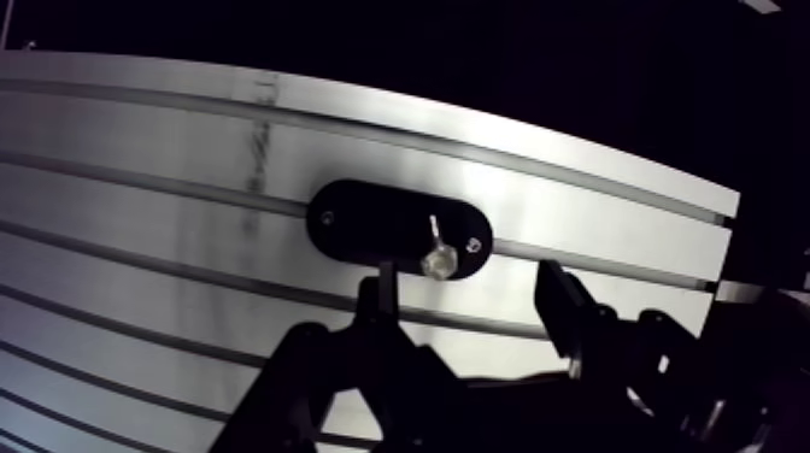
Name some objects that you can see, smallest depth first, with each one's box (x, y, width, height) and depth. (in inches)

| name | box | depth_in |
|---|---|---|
| metal key | [421, 216, 37, 65] | 8.3 |
| black oval plate | [306, 180, 187, 100] | 9.8 |

